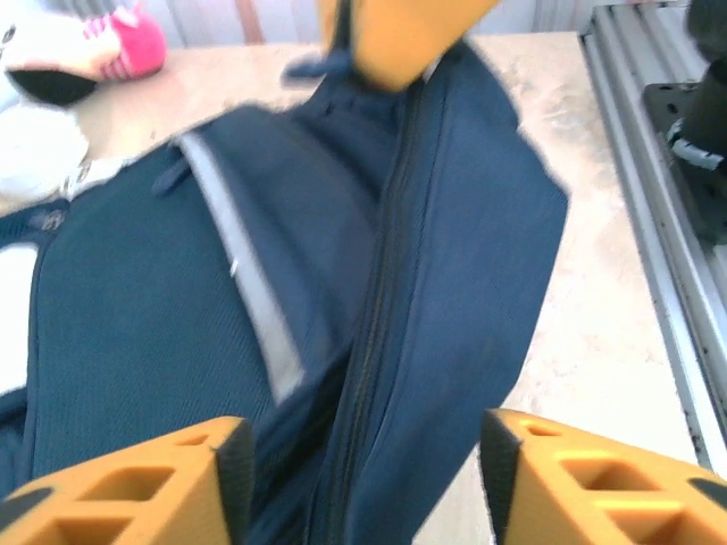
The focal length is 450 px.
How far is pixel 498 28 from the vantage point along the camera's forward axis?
23.78 inches

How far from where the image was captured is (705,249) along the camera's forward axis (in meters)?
0.30

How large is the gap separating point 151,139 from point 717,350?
52.3 centimetres

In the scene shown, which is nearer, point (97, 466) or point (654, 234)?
point (97, 466)

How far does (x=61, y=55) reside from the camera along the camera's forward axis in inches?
19.89

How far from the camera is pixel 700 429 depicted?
0.24 metres

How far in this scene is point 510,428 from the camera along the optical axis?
3.12 inches

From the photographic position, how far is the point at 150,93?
0.55 metres

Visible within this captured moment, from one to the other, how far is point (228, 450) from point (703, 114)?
1.270ft

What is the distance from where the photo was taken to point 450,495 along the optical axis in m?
0.22

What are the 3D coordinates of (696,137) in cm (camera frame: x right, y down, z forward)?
(25.2, -10.0, 32.9)

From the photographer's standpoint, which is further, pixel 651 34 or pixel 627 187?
pixel 651 34

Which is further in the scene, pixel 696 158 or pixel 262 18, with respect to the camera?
pixel 262 18

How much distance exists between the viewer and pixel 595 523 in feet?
0.18

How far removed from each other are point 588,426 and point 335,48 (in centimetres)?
22.6

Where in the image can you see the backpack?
(454, 250)

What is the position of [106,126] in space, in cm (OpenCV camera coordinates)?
(-29.3, -16.8, 51.0)

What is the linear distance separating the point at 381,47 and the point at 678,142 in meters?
0.35
